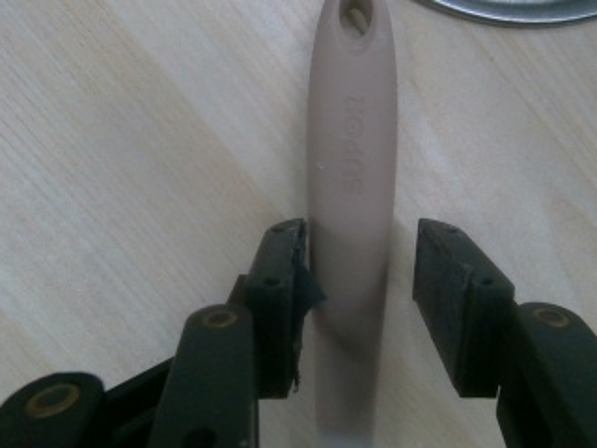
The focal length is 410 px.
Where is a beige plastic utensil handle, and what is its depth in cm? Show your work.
Position in the image: (353, 60)
Edge pixels: (310, 223), (390, 223)
Size in the image = 390 - 310 = 80 px
True size ≈ 1.9 cm
Depth = focal length × true size / size in the image = 410 × 1.9 / 80 = 9.7 cm
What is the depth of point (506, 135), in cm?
12.7
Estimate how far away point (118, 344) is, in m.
0.124
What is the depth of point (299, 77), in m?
0.119
